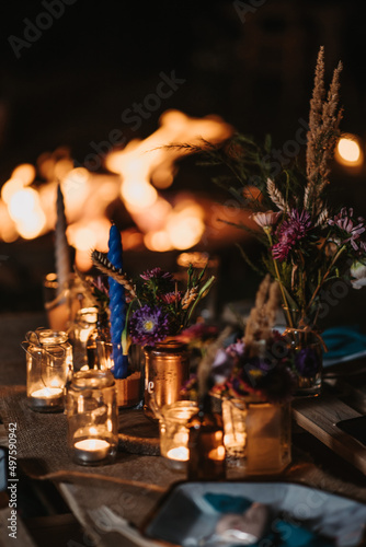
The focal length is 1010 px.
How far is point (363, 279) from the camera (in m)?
1.24
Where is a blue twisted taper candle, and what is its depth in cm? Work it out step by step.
Position in the image: (116, 305)
Edges: (114, 224), (119, 377)
Size in pixels = √((119 - 114)² + (377 - 224)²) = 153 px
Real size ≈ 18.2 cm
Depth = focal length · real size / size in pixels = 1010 · 18.2 / 153 = 120.1 cm
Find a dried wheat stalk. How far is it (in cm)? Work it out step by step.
Position in the image: (321, 135)
Edges: (312, 213), (323, 49)
Size in pixels = √((323 - 312)² + (213 - 49)²) = 164 px
Real size ≈ 19.6 cm
Depth = focal length · real size / size in pixels = 1010 · 19.6 / 164 = 120.7 cm
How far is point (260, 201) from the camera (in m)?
1.28
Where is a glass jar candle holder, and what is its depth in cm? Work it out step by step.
Position in the image: (92, 418)
Edges: (91, 370), (93, 464)
Size in pixels = √((93 - 91)² + (464 - 370)²) = 94 px
Real size ≈ 10.1 cm
Depth = focal length · real size / size in pixels = 1010 · 10.1 / 94 = 108.5 cm
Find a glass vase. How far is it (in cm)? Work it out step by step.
Position in the image: (305, 355)
Edges: (296, 310), (313, 396)
Size in pixels = √((313 - 296)² + (396 - 310)²) = 88 px
Real size ≈ 10.9 cm
Depth = focal length · real size / size in pixels = 1010 · 10.9 / 88 = 125.1 cm
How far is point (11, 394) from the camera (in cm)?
132.5
